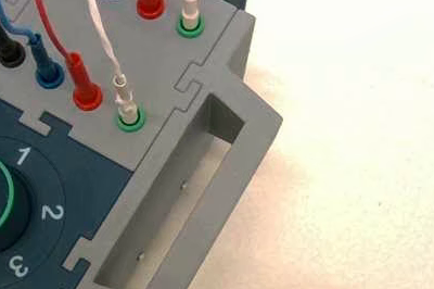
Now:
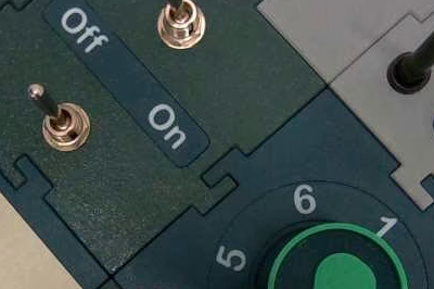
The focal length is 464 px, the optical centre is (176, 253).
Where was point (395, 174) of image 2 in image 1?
[21, 119]
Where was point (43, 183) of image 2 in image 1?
out of view
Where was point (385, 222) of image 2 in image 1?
[22, 151]
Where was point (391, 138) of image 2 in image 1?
[11, 97]
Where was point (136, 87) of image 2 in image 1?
out of view
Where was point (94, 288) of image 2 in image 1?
out of view
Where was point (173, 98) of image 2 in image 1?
out of view
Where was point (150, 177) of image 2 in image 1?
out of view
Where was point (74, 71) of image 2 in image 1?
out of view
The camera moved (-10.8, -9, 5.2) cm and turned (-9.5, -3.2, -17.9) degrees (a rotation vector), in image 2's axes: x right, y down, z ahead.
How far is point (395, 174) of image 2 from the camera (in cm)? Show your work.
In image 1: (21, 119)
Lens distortion: small
Without the rotation = (21, 119) rotated by (9.5, 3.2, 17.9) degrees = (102, -6)
Shift in x = 102 - 395 = -293 px
Pixels from centre = 102 - 176 = -74 px
Depth = (focal length * move right - pixels from centre * move ahead) / shift = (464 * (-10.8) - (-74) * 5.2) / (-293) = (-5011.2 - (-384.8)) / (-293) = -4626.4 / (-293) = 15.8 cm
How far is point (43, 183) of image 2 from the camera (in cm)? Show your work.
In image 1: out of view, so can't triangulate
Estimated depth ≈ 16.2 cm
